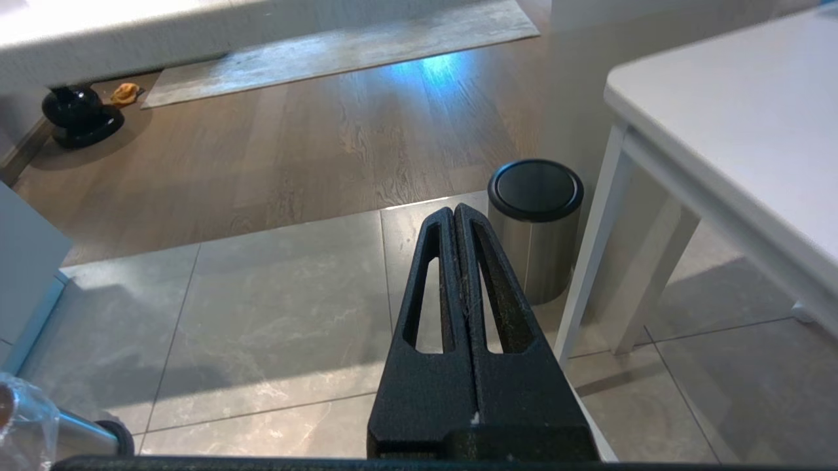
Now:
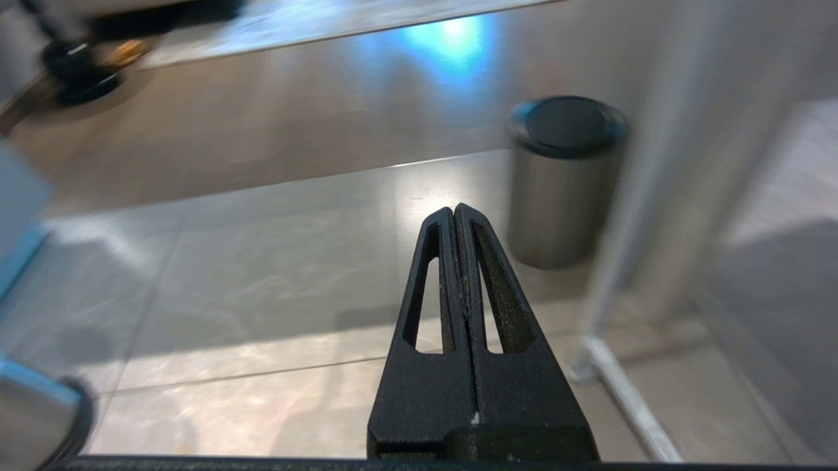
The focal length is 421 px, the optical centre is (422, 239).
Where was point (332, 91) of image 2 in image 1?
[325, 132]
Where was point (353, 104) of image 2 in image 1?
[345, 146]
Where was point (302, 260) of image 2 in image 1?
[308, 302]
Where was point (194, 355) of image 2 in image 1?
[216, 394]
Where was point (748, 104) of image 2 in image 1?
[670, 194]
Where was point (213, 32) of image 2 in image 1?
[206, 70]
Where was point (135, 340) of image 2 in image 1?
[162, 382]
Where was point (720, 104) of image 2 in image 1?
[652, 188]
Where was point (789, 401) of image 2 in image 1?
[723, 417]
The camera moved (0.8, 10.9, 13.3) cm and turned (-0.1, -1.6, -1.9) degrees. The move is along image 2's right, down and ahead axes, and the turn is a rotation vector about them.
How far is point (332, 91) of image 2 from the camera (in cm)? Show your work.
In image 1: (325, 132)
Lens distortion: small
Corrected for the turn = (325, 132) rotated by (0.1, 1.6, 1.9) degrees = (341, 129)
Parallax in y = 129 - 91 = 38 px
Pixels from centre = 129 - 239 = -110 px
Depth = (focal length · move down - pixels from centre · move ahead) / parallax = (421 · 10.9 - (-110) · 13.3) / 38 = (4588.9 - (-1463)) / 38 = 6051.9 / 38 = 159.3 cm
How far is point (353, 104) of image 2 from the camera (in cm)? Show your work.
In image 1: (345, 146)
Lens distortion: small
Corrected for the turn = (345, 146) rotated by (0.1, 1.6, 1.9) degrees = (360, 143)
Parallax in y = 143 - 104 = 39 px
Pixels from centre = 143 - 239 = -96 px
Depth = (focal length · move down - pixels from centre · move ahead) / parallax = (421 · 10.9 - (-96) · 13.3) / 39 = (4588.9 - (-1276.8)) / 39 = 5865.7 / 39 = 150.4 cm
